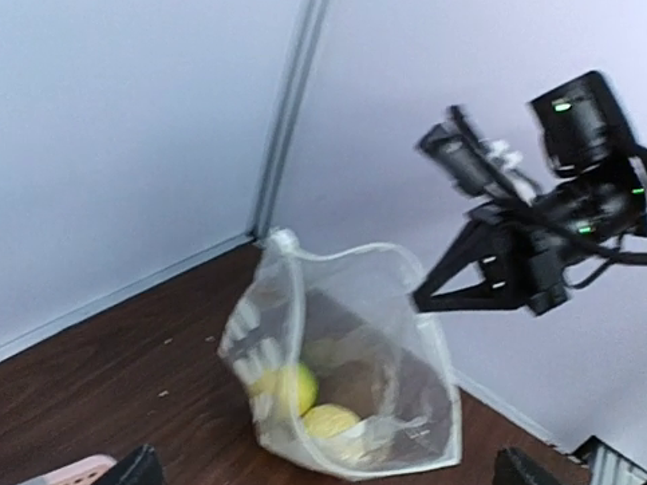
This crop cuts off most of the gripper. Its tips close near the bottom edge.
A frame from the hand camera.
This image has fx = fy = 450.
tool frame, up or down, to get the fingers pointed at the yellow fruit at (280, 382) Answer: Move the gripper down.
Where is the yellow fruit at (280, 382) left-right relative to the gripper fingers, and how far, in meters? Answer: Looks like 0.034m left.
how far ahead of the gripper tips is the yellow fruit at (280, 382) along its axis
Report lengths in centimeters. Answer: 18.5cm forward.
